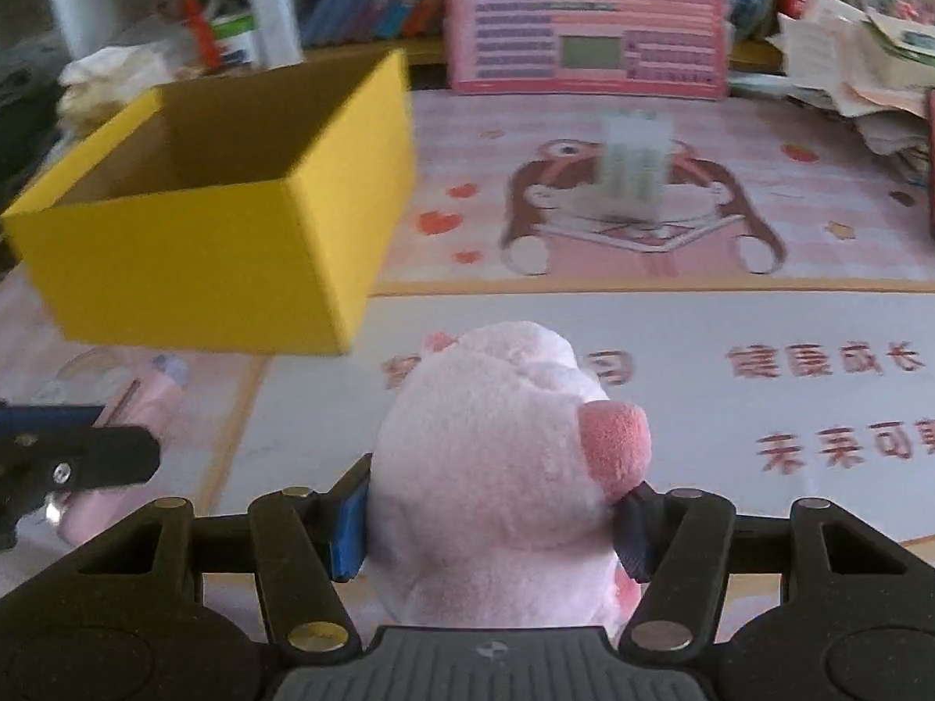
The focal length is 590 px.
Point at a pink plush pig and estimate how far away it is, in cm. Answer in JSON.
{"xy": [509, 473], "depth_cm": 10.4}
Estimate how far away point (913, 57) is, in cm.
40.3
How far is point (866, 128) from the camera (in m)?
0.45
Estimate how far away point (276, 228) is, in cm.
27.2
